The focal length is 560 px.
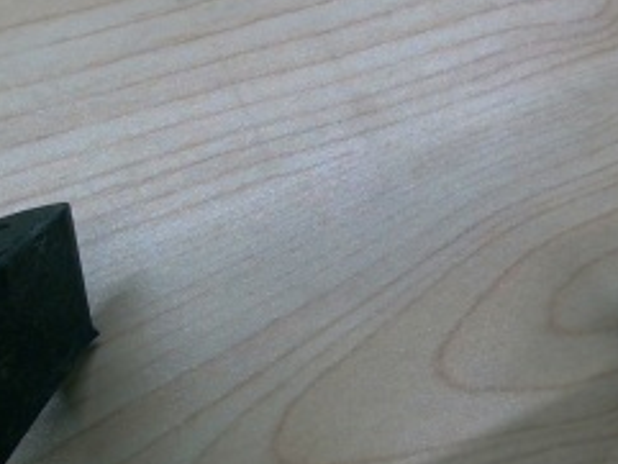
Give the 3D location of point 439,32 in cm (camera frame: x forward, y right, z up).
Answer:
(14.5, 3.4, 5.2)

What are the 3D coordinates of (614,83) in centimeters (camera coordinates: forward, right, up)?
(14.2, 7.9, 3.9)

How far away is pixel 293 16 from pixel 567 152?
0.254 ft

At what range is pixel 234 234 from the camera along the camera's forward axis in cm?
12.7

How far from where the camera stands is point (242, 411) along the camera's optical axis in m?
0.115

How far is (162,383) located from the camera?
0.383 ft

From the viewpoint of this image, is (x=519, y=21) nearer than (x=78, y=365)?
No

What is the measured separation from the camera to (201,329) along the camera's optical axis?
0.120 metres

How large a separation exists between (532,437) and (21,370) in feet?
0.322

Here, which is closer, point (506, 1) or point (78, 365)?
point (78, 365)

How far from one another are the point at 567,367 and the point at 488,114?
0.063 meters

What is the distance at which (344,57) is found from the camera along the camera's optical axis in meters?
0.142

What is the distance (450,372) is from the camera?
0.390ft

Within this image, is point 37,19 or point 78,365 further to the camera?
point 37,19

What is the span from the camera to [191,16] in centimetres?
14.4

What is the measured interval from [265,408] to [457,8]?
112mm

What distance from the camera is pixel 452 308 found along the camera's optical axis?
123 mm

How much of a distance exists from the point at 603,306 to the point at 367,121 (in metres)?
0.070

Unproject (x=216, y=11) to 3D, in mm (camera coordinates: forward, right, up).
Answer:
(145, -24, 57)

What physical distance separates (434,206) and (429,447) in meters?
0.054

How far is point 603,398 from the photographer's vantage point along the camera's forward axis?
0.118 m
